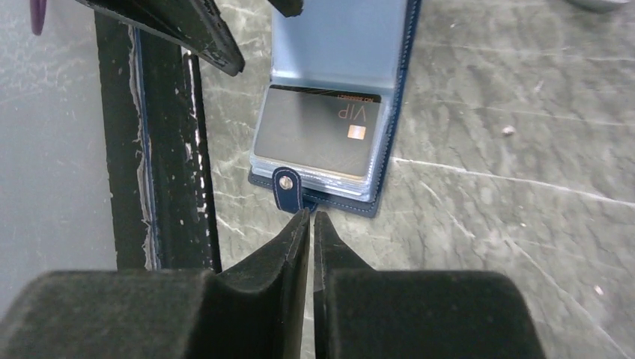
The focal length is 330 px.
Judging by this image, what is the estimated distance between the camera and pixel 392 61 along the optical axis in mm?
204

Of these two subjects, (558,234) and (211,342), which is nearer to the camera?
(211,342)

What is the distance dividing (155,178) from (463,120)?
265 mm

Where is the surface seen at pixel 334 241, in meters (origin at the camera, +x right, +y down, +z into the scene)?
(0.004, 0.020, 0.103)

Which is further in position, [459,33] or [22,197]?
[22,197]

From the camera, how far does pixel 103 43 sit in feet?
1.079

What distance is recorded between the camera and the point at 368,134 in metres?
0.208

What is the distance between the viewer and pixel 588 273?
0.575 ft

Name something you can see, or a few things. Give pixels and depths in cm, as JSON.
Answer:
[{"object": "black card", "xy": [317, 131], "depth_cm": 22.1}]

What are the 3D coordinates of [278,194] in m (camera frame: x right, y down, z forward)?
(-0.030, 0.011, 0.218)

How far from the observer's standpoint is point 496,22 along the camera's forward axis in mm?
196

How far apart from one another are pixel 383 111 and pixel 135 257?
0.261 metres

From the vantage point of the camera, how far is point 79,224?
1.107 ft

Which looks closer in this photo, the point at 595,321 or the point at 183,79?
the point at 595,321

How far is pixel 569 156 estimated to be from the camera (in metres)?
0.180

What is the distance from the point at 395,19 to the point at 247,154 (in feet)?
0.480

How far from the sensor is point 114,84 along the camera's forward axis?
32.0 centimetres

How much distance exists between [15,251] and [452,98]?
1.647 ft
